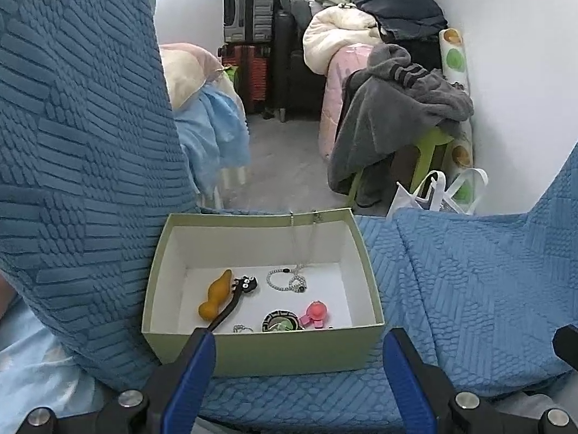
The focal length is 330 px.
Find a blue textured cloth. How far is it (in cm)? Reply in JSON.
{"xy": [492, 281], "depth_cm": 50.8}
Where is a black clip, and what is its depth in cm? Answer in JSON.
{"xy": [242, 288], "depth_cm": 45.5}
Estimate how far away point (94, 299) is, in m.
0.248
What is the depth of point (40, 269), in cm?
18.6
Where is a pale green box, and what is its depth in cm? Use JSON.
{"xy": [259, 353], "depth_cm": 33.1}
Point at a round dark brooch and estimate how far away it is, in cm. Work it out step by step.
Position in the image: (281, 322)
Edges: (262, 321), (298, 320)
Apparent size = sqrt((298 - 262)^2 + (321 - 320)^2) = 36 px
Actual size ≈ 4.6 cm
Depth = focal length * actual size / apparent size = 330 * 4.6 / 36 = 42.2 cm
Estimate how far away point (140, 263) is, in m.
0.343
